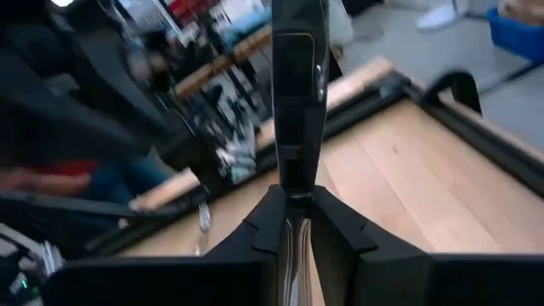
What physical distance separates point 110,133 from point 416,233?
28.6 cm

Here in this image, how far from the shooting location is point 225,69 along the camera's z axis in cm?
174.2

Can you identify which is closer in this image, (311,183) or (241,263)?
(241,263)

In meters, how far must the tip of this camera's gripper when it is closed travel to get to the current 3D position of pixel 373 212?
0.250

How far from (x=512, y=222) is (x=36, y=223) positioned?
73.7 cm

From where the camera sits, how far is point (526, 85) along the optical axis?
4.765ft

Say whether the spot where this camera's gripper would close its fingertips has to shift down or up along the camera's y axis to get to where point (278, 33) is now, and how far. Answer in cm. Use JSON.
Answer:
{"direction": "up", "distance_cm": 5.5}

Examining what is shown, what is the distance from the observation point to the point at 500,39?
5.652ft

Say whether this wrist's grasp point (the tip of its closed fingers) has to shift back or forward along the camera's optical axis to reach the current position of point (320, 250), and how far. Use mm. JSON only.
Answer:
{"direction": "back", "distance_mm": 22}

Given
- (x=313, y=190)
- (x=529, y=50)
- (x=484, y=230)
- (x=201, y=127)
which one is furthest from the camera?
(x=529, y=50)

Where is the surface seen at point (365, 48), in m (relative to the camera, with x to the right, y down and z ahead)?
(0.996, -1.092, 2.883)

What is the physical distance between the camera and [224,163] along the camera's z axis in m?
0.519

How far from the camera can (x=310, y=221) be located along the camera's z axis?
9.7cm

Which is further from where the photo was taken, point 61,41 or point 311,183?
point 61,41

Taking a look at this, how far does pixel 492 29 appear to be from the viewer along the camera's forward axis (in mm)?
1736

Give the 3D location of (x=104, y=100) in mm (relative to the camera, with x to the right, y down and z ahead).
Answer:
(-105, -32, 172)

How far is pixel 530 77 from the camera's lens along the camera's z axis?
147.5cm

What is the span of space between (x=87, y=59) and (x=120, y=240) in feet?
1.763

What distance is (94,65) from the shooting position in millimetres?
167

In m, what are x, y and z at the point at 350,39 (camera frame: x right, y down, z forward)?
(0.954, -1.349, 3.293)

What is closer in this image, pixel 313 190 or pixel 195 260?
pixel 195 260

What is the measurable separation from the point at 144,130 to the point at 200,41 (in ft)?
6.005

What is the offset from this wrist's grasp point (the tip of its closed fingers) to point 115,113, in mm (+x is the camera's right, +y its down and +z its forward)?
(-107, -42, 61)

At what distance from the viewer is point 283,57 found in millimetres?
88

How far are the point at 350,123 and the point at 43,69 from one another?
0.408 meters

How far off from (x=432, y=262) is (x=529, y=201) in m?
0.297

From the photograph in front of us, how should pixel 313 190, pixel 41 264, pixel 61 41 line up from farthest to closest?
pixel 41 264
pixel 61 41
pixel 313 190
